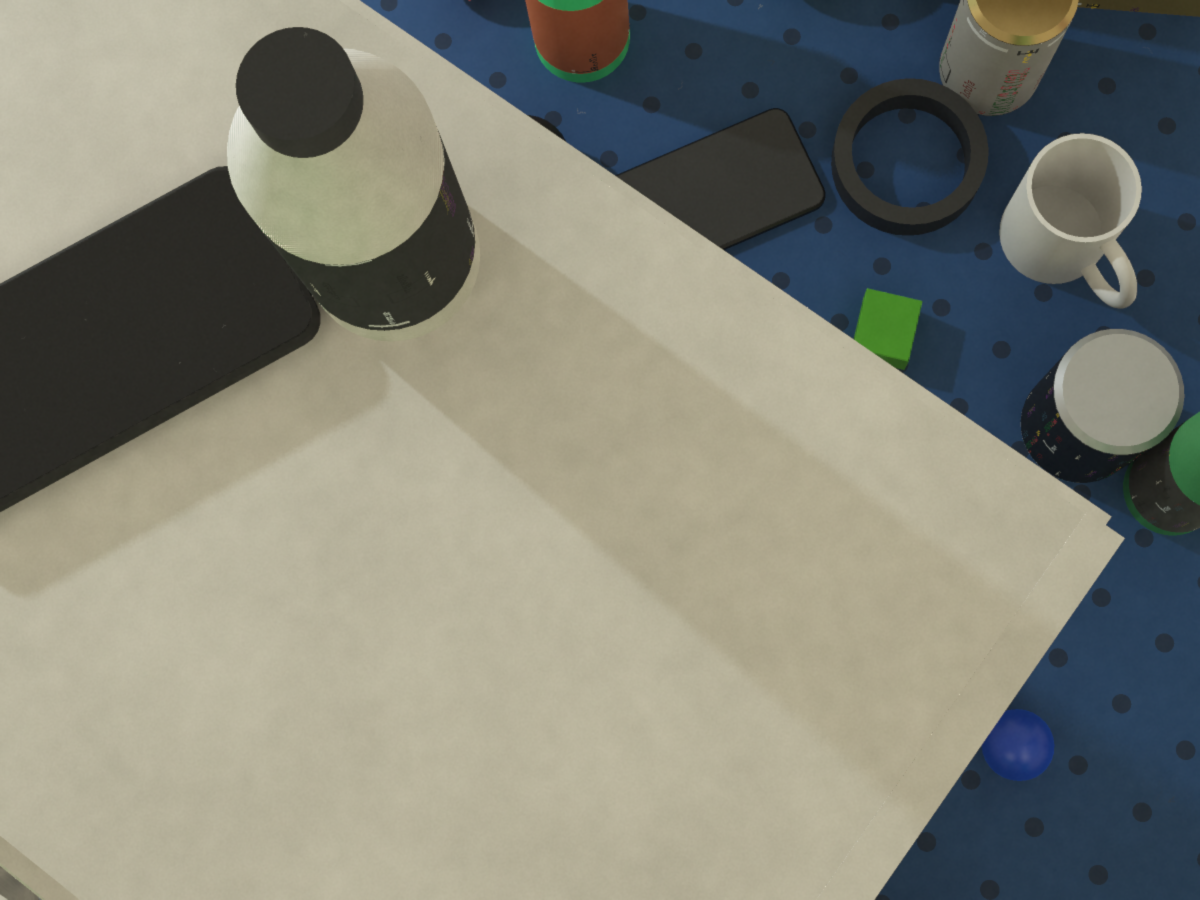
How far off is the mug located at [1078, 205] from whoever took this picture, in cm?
112.9 cm
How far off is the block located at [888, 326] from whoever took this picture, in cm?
110.0 cm
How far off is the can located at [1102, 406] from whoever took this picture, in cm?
99.8 cm
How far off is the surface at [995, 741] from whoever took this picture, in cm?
104.0 cm
